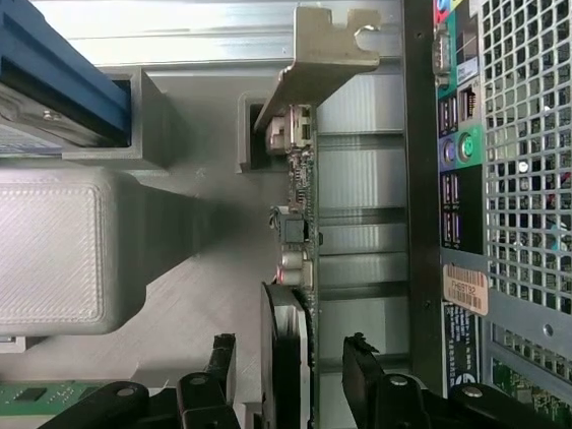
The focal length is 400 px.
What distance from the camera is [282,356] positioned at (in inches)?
5.16

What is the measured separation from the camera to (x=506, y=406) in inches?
3.60

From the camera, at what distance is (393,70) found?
216mm

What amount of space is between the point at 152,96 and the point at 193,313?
0.357ft

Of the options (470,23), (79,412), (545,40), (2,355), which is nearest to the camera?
(79,412)

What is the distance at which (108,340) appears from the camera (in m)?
0.20

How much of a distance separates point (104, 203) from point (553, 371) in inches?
6.74

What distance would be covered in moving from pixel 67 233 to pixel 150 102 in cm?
12.5

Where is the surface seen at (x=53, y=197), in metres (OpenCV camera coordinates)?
(-0.038, -0.003, 0.065)

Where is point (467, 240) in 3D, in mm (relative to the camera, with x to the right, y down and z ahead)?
(79, 11, 175)

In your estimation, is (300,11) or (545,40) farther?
(545,40)

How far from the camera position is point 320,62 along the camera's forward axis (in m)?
0.09

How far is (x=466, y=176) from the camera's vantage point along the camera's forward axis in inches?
6.84

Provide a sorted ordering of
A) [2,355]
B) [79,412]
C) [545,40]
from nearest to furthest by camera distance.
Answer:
[79,412], [545,40], [2,355]

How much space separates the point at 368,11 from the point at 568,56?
0.07m

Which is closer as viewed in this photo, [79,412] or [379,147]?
[79,412]

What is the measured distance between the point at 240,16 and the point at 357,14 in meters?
0.14

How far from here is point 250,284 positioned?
0.21 metres

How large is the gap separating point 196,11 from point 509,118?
16.0 cm

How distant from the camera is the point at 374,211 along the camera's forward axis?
0.709 ft

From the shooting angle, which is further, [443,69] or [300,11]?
[443,69]

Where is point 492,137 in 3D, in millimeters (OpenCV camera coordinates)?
(79, -29, 156)

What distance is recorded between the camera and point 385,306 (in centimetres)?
21.6
